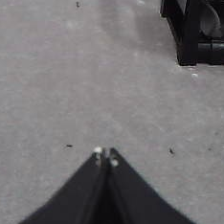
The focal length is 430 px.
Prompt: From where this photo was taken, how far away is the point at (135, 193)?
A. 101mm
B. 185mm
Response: A

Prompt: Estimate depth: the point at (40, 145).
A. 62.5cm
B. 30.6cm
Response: B

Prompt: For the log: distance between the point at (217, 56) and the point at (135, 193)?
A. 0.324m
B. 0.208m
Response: A

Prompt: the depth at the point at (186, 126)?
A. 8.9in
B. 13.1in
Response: B

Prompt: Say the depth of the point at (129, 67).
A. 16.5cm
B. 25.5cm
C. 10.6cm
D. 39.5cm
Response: D

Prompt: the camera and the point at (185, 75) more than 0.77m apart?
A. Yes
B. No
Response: B

